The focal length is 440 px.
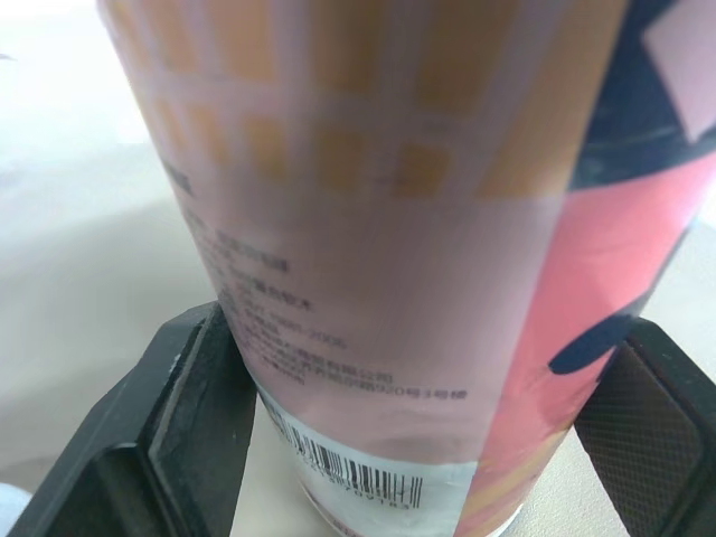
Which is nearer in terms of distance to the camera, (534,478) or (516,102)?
(516,102)

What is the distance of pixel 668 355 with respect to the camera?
2.59 inches

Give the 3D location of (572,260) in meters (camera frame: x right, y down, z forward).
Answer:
(0.023, -0.001, 0.047)

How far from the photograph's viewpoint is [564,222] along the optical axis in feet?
0.145

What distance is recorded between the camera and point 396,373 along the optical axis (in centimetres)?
5.3

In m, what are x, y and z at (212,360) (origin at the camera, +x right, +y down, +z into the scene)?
(-0.022, 0.014, 0.065)

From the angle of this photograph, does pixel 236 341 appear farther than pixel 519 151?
Yes

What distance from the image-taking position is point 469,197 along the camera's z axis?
42 millimetres

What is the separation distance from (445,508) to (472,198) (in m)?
0.050

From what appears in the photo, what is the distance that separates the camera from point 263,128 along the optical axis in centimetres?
4.2

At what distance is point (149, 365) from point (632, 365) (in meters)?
0.072

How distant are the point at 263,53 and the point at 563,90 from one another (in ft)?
0.085

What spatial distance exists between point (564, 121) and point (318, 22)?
0.074 feet

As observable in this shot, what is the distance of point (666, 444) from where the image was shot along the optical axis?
0.061 m

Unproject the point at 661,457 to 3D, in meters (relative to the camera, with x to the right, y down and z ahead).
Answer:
(0.043, 0.027, 0.062)

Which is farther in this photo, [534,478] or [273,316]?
[534,478]

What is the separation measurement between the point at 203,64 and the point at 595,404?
0.077 metres

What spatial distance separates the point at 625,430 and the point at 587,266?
36 millimetres

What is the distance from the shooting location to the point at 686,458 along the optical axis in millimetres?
58

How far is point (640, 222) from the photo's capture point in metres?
0.046

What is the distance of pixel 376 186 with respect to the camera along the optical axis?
4.2 cm
